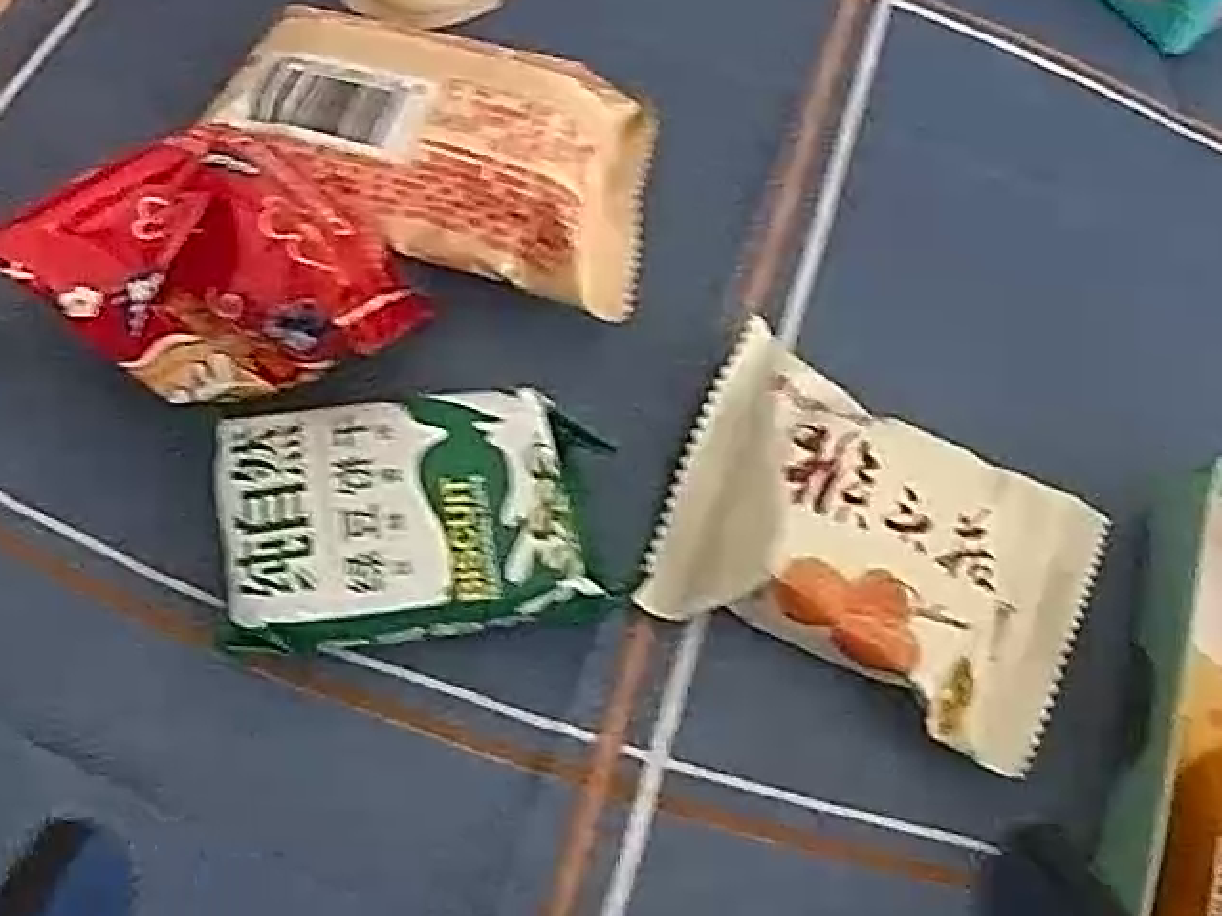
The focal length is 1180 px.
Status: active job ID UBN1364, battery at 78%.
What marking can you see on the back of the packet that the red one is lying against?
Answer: It has a black-and-white barcode printed on it, next to lines of small reddish text.
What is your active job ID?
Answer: My active job ID is UBN1364.
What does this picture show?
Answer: It shows a few small, colourful wrapped snacks scattered on a blue-grey surface with white and brown lines.
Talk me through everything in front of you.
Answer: Four small snack packets lie on a blue-grey surface crossed by white and brown lines: a red one, a peach one with its printed back showing, a green and white one, and a cream one with an orange picture. Parts of other items show at the edges, including a green and orange one on the right and a teal one at the top right. Dark shapes, probably your gripper's fingers, poke in at the bottom corners.
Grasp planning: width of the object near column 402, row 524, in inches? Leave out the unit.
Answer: 1.7
